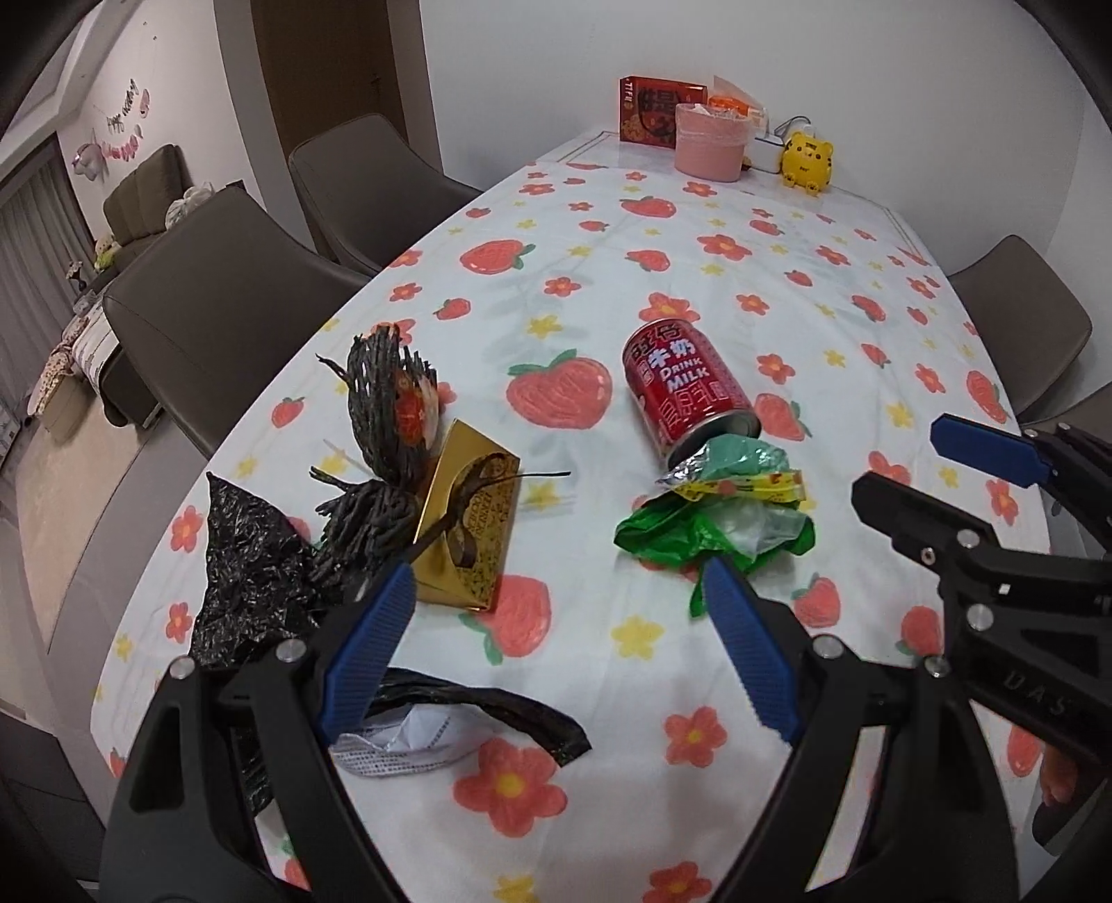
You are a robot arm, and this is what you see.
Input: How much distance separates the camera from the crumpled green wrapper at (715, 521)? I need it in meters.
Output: I'd estimate 0.199 meters.
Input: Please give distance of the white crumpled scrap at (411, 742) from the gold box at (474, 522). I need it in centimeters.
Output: Just about 12.0 centimeters.
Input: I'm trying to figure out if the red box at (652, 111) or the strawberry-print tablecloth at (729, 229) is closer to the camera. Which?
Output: The strawberry-print tablecloth is closer to the camera.
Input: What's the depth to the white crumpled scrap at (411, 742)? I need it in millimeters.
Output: 148 millimeters, roughly.
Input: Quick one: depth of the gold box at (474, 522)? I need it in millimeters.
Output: Depth: 223 millimeters.
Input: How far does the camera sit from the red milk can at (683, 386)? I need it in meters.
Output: It's 0.232 meters away.
